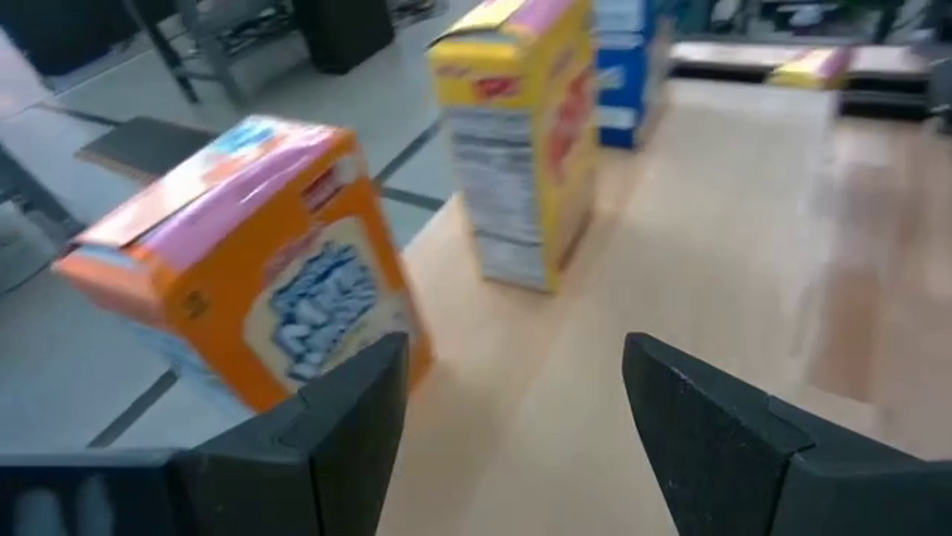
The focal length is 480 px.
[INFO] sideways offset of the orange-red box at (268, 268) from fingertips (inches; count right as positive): -2.6
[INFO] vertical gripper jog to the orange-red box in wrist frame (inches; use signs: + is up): 0.5
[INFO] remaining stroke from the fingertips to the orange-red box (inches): 0.9
